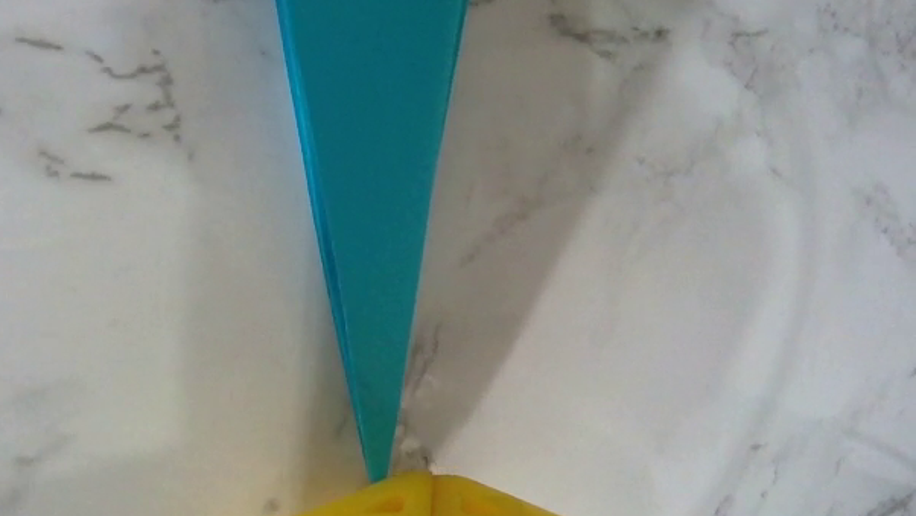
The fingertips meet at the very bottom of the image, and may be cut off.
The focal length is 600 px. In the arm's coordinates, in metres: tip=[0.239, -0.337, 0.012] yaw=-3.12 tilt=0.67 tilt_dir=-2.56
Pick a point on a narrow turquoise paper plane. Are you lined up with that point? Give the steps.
Narrow turquoise paper plane: pixel (370, 25)
Where the gripper would land if lowered vertically: (422, 498)
Error right in the picture ~ -0.012 m
Error up in the picture ~ 0.069 m
Picture right, in the arm's axes = (cos(yaw), sin(yaw)) = (cos(-3.12), sin(-3.12)) = (-1.000, -0.022)
Picture up, in the arm's axes = (-sin(yaw), cos(yaw)) = (0.022, -1.000)
Move = error right * picture right + error up * picture up = -0.012 * (-1.000, -0.022) + 0.069 * (0.022, -1.000) = (0.014, -0.069) m
Target = tip + move = (0.239, -0.337) + (0.014, -0.069) = (0.253, -0.406) m
Distance to move = sqrt(0.014**2 + (-0.069)**2) = 0.070 m
Lined up (within 0.02 m)? 0.070 >= 0.02, so no
